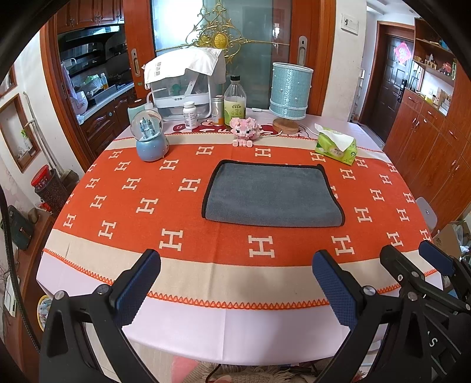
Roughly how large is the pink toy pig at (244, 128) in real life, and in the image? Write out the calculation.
Physical size ≈ 8.4 cm
Edge pixels: (244, 118), (245, 146)
Size in the image = √((245 − 244)² + (146 − 118)²) = 28 px
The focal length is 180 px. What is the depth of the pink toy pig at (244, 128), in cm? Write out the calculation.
Depth = focal length × physical size ÷ size in the image = 180 × 8.4 ÷ 28 = 54.0 cm
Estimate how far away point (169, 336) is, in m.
0.216
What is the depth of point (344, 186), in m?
0.426
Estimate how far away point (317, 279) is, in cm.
10.2
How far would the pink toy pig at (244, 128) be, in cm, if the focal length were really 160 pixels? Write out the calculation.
Depth = focal length × physical size ÷ size in the image = 160 × 8.4 ÷ 28 = 48.0 cm
